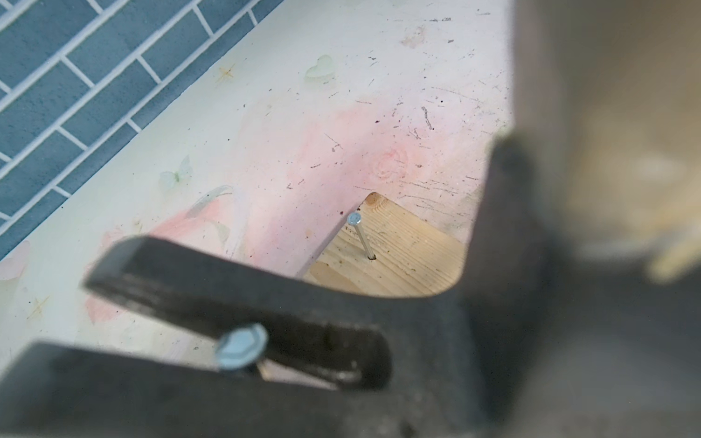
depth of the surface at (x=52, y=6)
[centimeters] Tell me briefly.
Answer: Seen from the camera, the surface at (x=52, y=6) lies at a depth of 34 cm.
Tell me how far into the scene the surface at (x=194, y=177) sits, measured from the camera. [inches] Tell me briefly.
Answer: The range from the camera to the surface at (x=194, y=177) is 13 in.
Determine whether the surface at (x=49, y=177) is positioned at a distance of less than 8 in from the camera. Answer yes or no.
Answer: no
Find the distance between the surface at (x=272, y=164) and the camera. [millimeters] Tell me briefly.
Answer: The surface at (x=272, y=164) appears at a camera distance of 317 mm.
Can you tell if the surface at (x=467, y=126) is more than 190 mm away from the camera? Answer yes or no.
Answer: yes
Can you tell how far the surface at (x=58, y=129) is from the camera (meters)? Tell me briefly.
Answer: The distance between the lens and the surface at (x=58, y=129) is 0.38 m.
